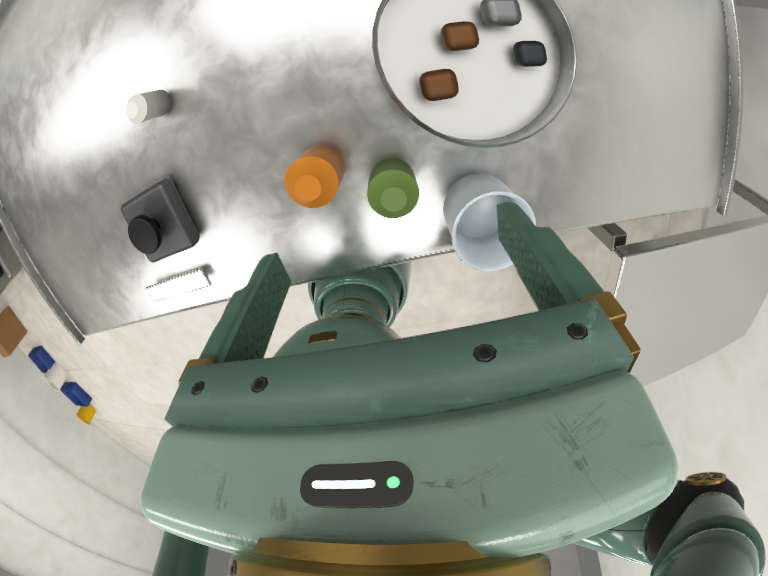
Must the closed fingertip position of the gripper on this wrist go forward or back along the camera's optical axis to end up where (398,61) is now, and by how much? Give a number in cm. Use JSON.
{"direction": "forward", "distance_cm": 17.1}

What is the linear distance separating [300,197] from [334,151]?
0.306 ft

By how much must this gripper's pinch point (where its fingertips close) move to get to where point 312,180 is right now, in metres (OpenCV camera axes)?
(-0.083, -0.102, 0.186)

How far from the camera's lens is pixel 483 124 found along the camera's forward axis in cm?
37.0

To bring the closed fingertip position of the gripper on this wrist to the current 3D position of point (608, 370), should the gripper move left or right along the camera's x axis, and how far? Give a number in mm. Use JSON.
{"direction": "right", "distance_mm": 42}

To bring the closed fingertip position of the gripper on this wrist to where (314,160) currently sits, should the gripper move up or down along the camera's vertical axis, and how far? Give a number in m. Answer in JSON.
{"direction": "up", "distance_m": 0.128}

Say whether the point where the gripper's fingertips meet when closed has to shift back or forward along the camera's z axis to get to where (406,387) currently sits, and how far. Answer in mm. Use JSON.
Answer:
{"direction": "back", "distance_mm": 94}

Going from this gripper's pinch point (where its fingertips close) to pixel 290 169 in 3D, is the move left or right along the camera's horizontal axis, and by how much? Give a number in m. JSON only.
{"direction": "left", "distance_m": 0.114}

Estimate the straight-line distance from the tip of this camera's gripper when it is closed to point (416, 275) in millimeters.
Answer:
1420

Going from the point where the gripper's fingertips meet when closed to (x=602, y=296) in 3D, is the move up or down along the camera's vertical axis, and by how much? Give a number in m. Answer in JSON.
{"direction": "down", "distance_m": 0.024}

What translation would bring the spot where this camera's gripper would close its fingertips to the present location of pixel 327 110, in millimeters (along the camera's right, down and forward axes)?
(-77, -215, 213)

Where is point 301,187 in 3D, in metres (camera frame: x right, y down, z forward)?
(-0.096, -0.117, 0.342)

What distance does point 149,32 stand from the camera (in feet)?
0.836

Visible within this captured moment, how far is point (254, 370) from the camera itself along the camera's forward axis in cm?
7.0

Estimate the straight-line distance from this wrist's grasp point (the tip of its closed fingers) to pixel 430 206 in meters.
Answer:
0.323

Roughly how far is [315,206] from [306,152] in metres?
0.073

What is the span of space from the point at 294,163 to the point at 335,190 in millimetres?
61

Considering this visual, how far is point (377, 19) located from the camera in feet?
0.839

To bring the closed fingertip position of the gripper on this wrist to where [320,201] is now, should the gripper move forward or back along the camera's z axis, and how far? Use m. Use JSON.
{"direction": "forward", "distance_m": 0.215}

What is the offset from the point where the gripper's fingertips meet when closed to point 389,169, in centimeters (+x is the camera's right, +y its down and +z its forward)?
(0.5, -12.2, 20.8)
